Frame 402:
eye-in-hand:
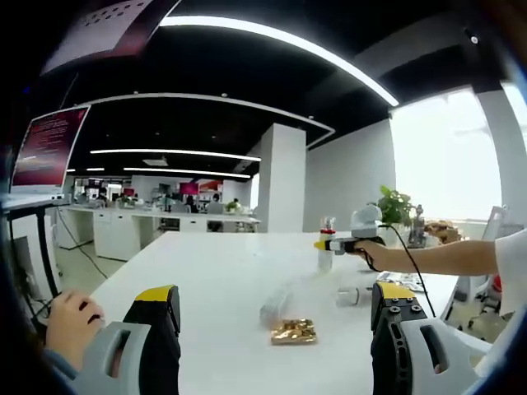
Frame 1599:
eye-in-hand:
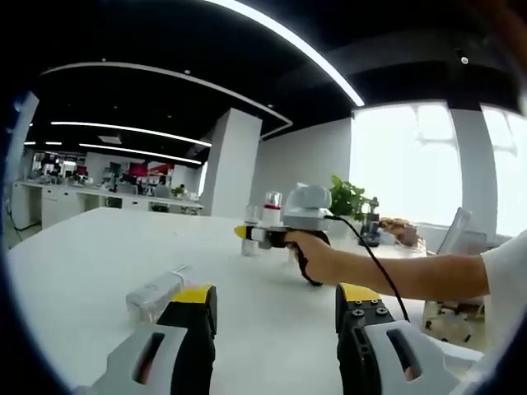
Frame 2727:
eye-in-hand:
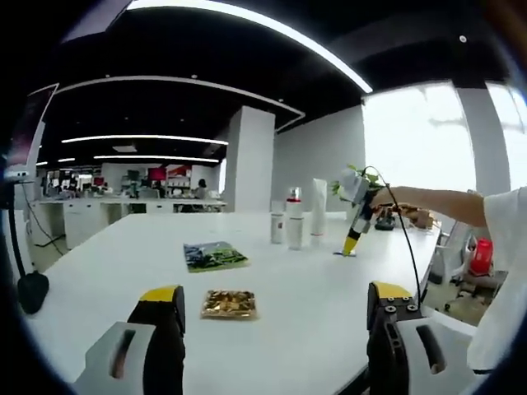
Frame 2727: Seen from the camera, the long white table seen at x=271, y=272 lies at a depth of 1.0 ft.
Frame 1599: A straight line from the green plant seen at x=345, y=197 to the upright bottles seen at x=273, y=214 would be 2.2 ft long.
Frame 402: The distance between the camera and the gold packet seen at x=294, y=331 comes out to 0.7 ft.
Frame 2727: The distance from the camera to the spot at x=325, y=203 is 1.6 ft.
